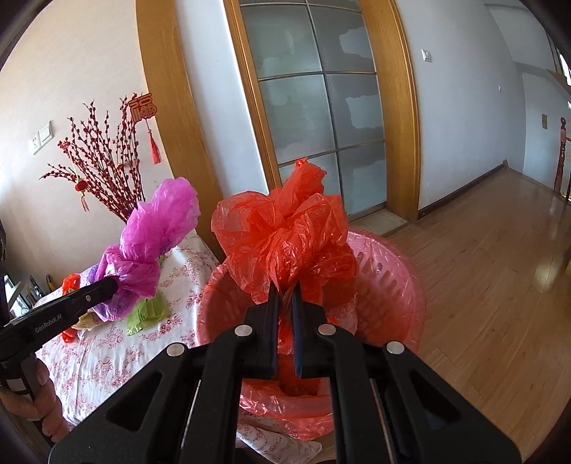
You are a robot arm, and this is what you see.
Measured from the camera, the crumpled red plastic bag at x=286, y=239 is 10.7 cm away.
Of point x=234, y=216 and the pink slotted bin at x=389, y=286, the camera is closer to point x=234, y=216.
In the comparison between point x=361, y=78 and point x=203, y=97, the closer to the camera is point x=203, y=97.
